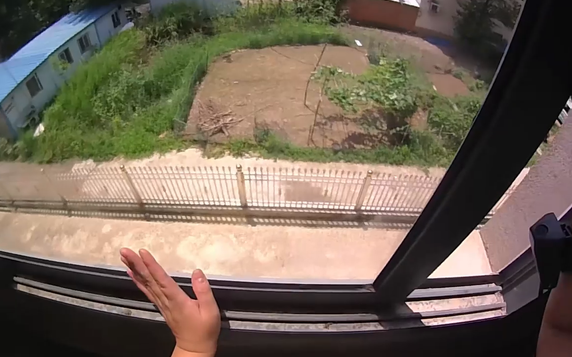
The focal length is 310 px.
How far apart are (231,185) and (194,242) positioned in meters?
5.82

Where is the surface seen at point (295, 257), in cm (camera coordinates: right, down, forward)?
(1.6, 13.3, 50.3)

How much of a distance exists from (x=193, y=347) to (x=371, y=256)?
331mm

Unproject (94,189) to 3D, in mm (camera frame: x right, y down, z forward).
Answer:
(-4490, 154, 6145)

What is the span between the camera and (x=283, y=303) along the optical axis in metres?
0.41

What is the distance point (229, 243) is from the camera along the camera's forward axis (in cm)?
51.7

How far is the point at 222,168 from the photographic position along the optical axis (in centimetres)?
587.2

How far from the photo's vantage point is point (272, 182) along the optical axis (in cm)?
634.5

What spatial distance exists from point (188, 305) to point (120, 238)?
27.3cm

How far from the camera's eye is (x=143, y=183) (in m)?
5.98

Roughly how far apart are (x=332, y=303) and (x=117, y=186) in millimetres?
6948

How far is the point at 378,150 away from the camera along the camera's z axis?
29.177 feet

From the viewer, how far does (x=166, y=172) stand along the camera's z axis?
239.17 inches

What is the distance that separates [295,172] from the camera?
20.991 ft

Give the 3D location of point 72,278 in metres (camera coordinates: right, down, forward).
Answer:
(-0.369, 0.162, 0.409)

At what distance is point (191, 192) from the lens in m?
6.18
